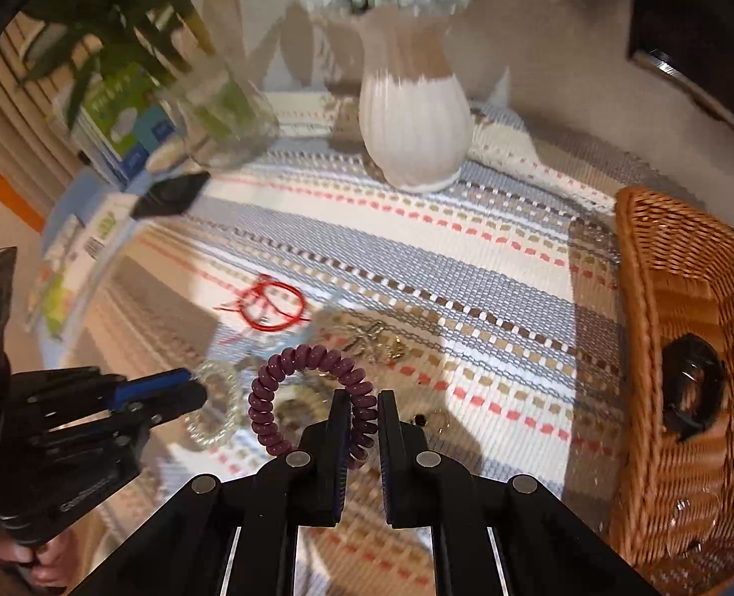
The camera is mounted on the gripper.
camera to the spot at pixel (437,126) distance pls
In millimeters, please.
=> The camera is 196 millimeters from the spot at pixel (437,126).
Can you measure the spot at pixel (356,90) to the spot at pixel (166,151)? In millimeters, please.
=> Somewhere around 406 millimeters.
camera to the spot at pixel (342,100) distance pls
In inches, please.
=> Depth: 12.7 inches.
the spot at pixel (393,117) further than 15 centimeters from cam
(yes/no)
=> yes
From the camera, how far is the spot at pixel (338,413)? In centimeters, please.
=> About 9.6 centimeters.
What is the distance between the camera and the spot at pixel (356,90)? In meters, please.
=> That's 0.318 meters.
